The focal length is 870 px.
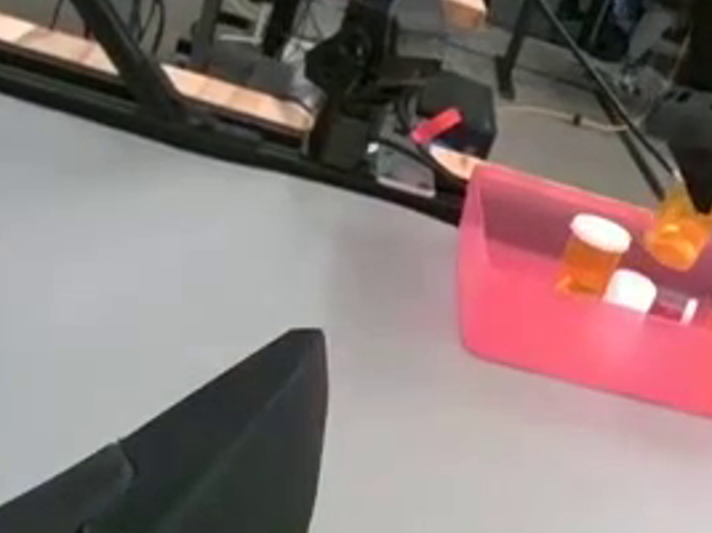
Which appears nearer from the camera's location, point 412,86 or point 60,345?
point 60,345

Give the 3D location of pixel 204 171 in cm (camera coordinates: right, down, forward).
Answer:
(-12.0, -7.8, 73.4)

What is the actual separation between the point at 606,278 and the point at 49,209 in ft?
1.281

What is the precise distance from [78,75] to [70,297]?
321 mm

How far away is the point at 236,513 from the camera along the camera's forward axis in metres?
0.079

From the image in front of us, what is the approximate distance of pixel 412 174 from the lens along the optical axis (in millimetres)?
764

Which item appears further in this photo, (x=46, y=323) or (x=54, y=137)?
(x=54, y=137)

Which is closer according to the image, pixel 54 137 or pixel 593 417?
pixel 593 417

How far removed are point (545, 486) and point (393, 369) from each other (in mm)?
121

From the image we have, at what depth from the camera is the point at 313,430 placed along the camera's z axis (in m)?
0.102

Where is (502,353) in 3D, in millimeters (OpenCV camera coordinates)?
(100, 58, 578)

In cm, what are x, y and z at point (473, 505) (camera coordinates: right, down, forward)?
(6.3, 12.5, 45.7)

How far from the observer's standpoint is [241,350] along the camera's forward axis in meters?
0.532

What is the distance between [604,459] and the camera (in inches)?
20.13

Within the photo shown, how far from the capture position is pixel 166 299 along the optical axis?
1.841 ft

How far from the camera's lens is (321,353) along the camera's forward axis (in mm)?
105

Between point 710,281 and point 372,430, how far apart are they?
354mm

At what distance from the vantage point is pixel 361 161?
751 mm

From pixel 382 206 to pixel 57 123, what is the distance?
0.896ft

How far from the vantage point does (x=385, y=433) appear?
495 millimetres

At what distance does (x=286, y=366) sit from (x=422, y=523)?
0.364 m
